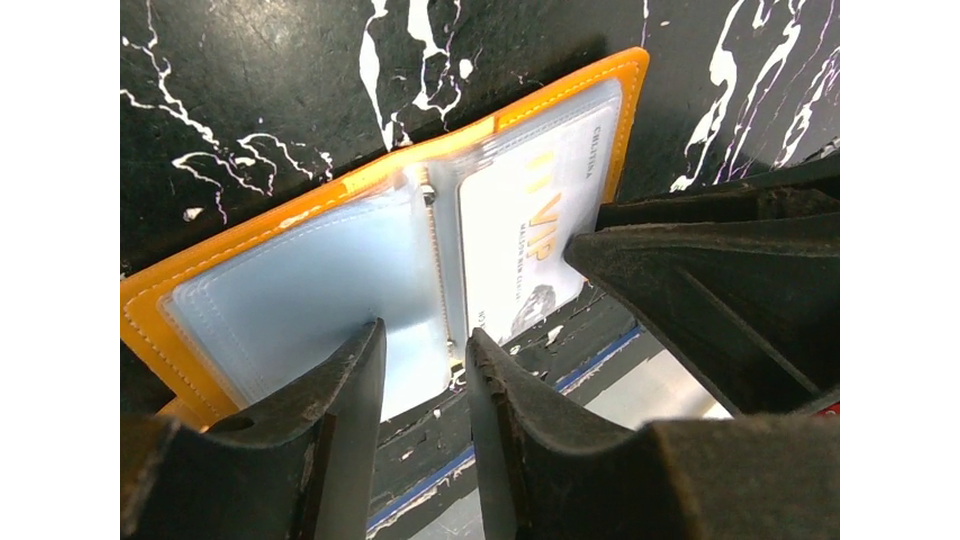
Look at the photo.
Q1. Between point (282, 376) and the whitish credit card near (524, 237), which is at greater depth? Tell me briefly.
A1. The whitish credit card near (524, 237), I'd say.

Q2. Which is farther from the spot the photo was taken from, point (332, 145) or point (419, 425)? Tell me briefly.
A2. Point (419, 425) sits farther back.

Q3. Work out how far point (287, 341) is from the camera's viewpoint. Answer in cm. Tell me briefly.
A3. 12.4cm, roughly.

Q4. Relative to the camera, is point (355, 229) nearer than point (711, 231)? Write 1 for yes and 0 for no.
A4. 1

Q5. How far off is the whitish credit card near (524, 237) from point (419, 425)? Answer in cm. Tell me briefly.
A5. That's roughly 11.1cm.

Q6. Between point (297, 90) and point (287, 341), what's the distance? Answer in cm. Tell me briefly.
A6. Close to 6.4cm.

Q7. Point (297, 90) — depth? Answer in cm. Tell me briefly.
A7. About 9.6cm.

